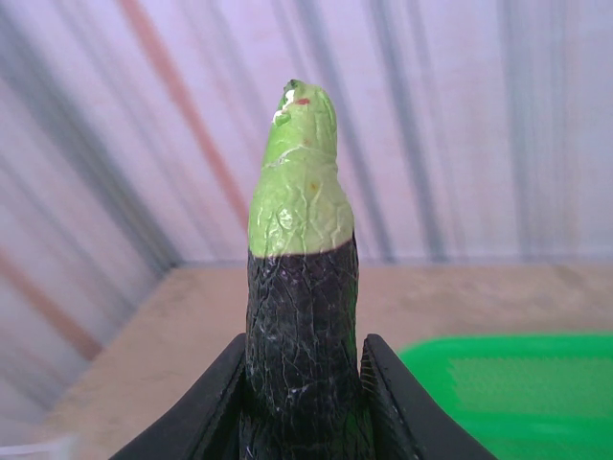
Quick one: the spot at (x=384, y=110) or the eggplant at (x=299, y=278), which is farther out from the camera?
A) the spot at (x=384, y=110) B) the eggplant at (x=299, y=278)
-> A
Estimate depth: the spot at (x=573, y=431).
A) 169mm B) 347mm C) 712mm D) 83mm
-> B
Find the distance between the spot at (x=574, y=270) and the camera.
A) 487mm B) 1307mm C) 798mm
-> A
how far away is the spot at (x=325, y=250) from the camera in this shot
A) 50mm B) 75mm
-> B
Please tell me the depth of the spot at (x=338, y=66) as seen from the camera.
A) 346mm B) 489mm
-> B
